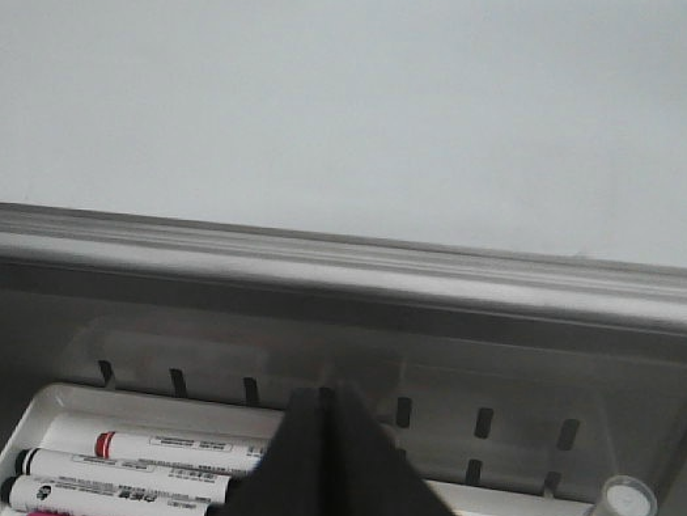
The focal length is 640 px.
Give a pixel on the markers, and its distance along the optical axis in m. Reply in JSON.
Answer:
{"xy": [128, 476], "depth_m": 0.316}

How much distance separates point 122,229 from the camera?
227 millimetres

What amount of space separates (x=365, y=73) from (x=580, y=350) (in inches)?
4.98

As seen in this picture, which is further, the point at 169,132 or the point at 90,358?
the point at 90,358

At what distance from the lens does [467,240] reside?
22.3 centimetres

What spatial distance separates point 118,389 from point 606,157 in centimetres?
26.8

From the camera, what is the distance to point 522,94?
0.739 ft

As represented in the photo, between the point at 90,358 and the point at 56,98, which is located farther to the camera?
the point at 90,358

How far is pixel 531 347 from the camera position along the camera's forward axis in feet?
0.788

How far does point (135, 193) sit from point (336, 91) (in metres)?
0.083

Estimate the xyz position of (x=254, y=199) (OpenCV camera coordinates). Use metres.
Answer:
(-0.032, -0.021, 0.232)

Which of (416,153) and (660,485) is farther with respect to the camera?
(660,485)

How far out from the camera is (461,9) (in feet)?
0.751

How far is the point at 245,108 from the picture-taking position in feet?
0.773

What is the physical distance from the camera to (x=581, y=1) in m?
0.226

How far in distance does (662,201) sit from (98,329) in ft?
0.786

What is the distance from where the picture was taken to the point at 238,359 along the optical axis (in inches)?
11.75

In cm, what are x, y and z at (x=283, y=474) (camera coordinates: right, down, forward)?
(-0.8, 2.8, 8.3)
